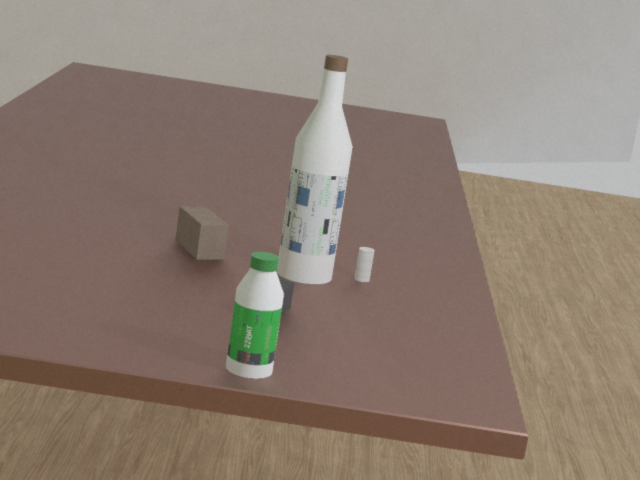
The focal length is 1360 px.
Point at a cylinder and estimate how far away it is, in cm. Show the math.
Location: (364, 264)
Edges: (361, 281), (367, 247)
Apparent size = √((367 - 361)² + (281 - 247)²) = 35 px
Actual size ≈ 4.9 cm
Depth = focal length × actual size / apparent size = 1360 × 4.9 / 35 = 190.4 cm
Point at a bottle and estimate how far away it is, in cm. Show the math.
Location: (256, 319)
Edges: (247, 377), (265, 252)
Apparent size = √((265 - 247)² + (377 - 252)²) = 126 px
Actual size ≈ 13.6 cm
Depth = focal length × actual size / apparent size = 1360 × 13.6 / 126 = 146.8 cm
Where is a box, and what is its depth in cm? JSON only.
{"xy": [201, 233], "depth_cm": 184.7}
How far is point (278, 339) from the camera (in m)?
1.599
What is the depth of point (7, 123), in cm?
250.0
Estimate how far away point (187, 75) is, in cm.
542.0
